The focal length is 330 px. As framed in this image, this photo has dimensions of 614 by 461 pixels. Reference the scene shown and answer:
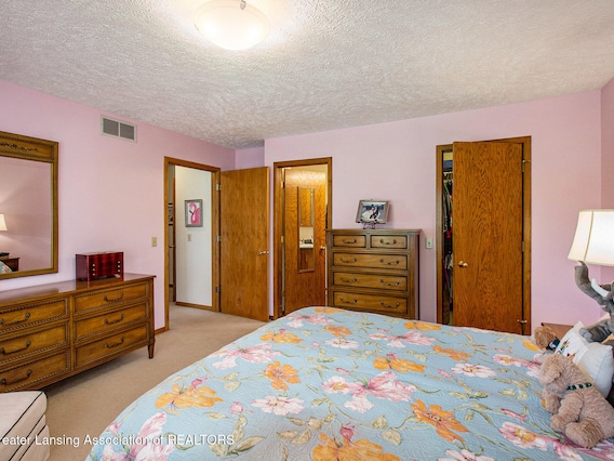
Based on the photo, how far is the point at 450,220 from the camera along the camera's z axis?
3.98 meters

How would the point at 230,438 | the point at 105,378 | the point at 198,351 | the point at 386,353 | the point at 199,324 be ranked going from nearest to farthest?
1. the point at 230,438
2. the point at 386,353
3. the point at 105,378
4. the point at 198,351
5. the point at 199,324

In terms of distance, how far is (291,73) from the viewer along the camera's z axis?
2558 millimetres

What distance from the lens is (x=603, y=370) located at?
1.16 meters

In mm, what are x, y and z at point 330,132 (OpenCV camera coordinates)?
(292, -1244, 4215)

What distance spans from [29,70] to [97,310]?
194cm

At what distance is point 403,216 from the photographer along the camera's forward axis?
3820 millimetres

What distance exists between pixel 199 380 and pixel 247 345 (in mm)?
402

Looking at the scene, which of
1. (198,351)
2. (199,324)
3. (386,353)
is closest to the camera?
(386,353)

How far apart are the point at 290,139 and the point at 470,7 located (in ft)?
9.45

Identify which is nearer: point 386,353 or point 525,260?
point 386,353

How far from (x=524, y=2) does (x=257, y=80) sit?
5.90 ft

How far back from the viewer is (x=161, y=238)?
4.13 metres

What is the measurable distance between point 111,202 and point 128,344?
1506 mm

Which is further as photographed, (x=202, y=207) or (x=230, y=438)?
(x=202, y=207)

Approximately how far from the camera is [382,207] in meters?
3.83

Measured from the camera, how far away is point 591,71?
265 centimetres

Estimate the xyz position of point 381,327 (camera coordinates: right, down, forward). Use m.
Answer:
(0.46, 0.60, 2.07)

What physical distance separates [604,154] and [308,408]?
342cm

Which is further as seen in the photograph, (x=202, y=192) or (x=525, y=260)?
(x=202, y=192)

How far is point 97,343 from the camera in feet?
9.09

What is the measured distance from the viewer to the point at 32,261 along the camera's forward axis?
9.29 ft

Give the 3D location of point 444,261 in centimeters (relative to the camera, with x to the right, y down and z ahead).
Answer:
(162, 36, 393)
